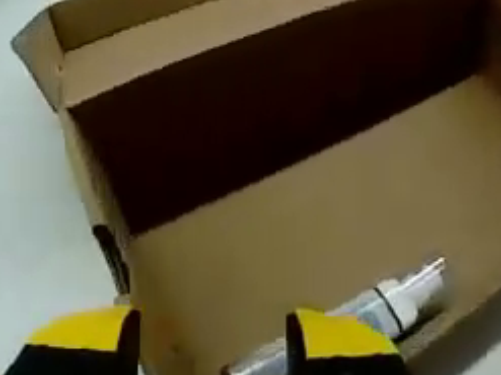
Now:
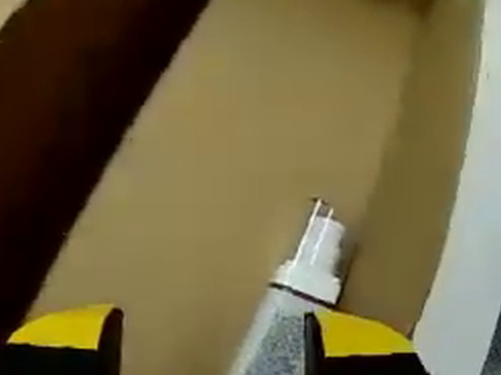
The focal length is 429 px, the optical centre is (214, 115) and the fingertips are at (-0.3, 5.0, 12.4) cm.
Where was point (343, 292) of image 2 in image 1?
[416, 327]
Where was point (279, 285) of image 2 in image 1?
[380, 293]
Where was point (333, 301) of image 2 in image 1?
[405, 327]
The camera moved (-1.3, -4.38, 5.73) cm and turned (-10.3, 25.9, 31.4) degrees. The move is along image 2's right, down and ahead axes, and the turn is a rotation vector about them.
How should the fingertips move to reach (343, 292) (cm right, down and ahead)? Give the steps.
Match in image 1: (416, 327)
Lens distortion: large, but it mostly cancels out here
Without the rotation = (416, 327) rotated by (10.3, -25.9, -31.4) degrees = (259, 157)
Parallax in y = 157 - 292 = -135 px
Pixels from centre = 157 - 115 = 42 px
Depth = (focal length * move down - pixels from centre * move ahead) / parallax = (429 * (-4.38) - 42 * 5.73) / (-135) = (-1879.02 - 240.66) / (-135) = -2119.68 / (-135) = 15.7 cm
Right of the camera: about 5.2 cm
Down from the camera: about 7.2 cm
From the fingertips = (right, down, depth) - fingertips = (5.2, 7.2, 15.7) - (-0.3, 5.0, 12.4) = (5.5, 2.2, 3.3) cm
Would the fingertips close on that exact spot? no
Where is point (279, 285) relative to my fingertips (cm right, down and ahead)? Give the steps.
Match in image 1: (380, 293)
Lens distortion: large, but it mostly cancels out here
Without the rotation = (380, 293) rotated by (10.3, -25.9, -31.4) degrees = (223, 150)
Parallax in y = 150 - 285 = -135 px
Pixels from centre = 150 - 115 = 35 px
Depth = (focal length * move down - pixels from centre * move ahead) / parallax = (429 * (-4.38) - 35 * 5.73) / (-135) = (-1879.02 - 200.55) / (-135) = -2079.57 / (-135) = 15.4 cm
Right of the camera: about 2.5 cm
Down from the camera: about 6.5 cm
From the fingertips = (right, down, depth) - fingertips = (2.5, 6.5, 15.4) - (-0.3, 5.0, 12.4) = (2.8, 1.5, 3.0) cm
Would the fingertips close on that exact spot? no
